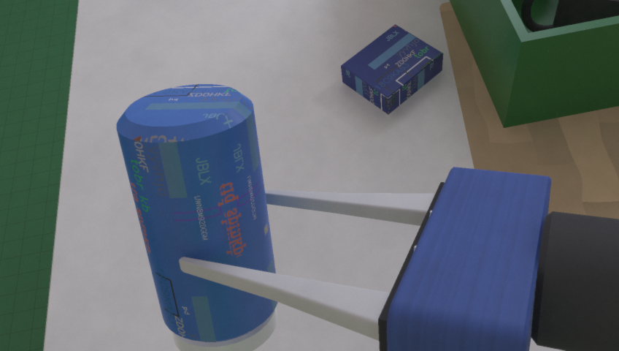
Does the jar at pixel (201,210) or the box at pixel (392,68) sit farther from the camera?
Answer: The box
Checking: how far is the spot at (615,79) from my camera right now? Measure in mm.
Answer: About 616 mm
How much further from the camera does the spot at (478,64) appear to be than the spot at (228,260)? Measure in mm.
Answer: About 354 mm
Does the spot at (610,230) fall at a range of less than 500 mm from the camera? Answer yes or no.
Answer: Yes
